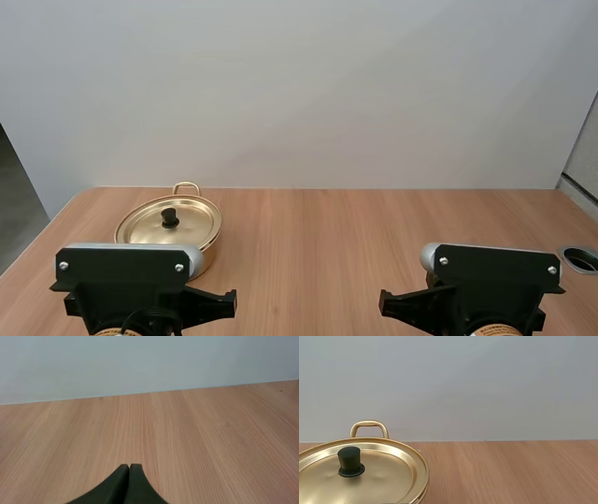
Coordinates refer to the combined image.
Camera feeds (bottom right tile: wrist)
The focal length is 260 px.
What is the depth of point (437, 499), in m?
0.355
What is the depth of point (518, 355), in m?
0.428
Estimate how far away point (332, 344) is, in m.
0.413
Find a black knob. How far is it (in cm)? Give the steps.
Location: (349, 462)
Edges: (350, 446), (351, 476)
Apparent span = √((351 - 350)² + (476 - 446)²) = 30 px
True span ≈ 3.1 cm
Depth = focal length × true span / apparent span = 260 × 3.1 / 30 = 26.9 cm
